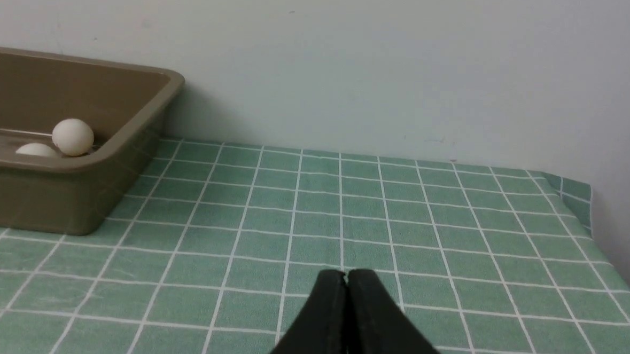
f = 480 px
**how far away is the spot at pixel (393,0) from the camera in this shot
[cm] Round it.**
Estimated at 51 cm.

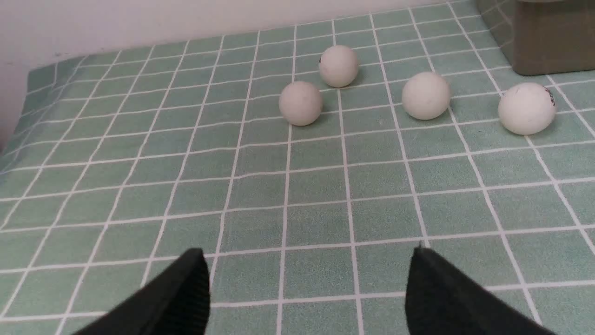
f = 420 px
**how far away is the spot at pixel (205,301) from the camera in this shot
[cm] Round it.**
Estimated at 11 cm.

